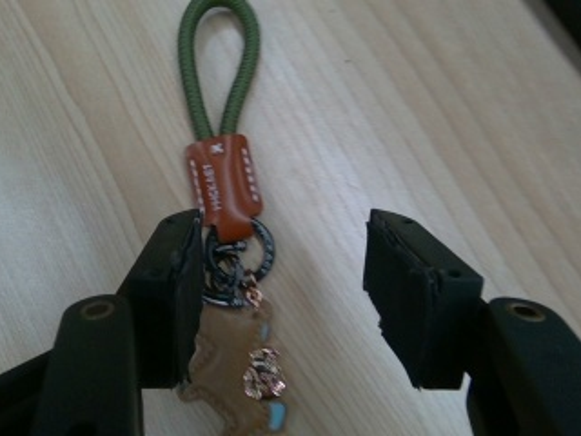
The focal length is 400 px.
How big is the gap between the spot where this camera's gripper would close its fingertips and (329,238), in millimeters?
51

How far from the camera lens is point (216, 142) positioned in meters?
0.150

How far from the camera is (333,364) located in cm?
15.4

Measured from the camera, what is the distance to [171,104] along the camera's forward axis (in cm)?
16.2

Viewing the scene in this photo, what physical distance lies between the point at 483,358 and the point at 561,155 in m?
0.134

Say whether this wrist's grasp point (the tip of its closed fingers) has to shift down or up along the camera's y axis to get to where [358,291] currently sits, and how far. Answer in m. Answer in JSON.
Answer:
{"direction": "down", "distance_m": 0.022}

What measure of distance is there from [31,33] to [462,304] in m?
0.195

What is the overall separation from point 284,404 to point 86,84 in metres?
0.154

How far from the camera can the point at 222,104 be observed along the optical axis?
0.164 meters

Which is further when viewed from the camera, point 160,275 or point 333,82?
point 333,82

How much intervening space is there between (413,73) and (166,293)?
145mm

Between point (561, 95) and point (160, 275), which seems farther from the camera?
point (561, 95)

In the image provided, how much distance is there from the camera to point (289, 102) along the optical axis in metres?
0.166

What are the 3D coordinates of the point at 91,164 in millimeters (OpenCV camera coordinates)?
(-83, -22, 157)

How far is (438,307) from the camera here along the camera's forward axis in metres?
0.074

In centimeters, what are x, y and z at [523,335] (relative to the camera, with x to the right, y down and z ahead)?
(3.6, 1.8, 6.5)

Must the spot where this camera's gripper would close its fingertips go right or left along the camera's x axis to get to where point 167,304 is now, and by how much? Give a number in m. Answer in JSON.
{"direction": "left", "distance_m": 0.020}

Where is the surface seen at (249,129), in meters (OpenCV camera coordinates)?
(-0.017, -0.037, 0.163)

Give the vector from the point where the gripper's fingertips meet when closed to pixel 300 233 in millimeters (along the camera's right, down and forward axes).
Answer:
(6, 0, 47)

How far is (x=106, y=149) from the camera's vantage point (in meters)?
0.158

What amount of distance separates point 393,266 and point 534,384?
36 mm

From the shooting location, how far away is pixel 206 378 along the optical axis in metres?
0.147

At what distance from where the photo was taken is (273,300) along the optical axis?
6.12 inches

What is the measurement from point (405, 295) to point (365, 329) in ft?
0.258
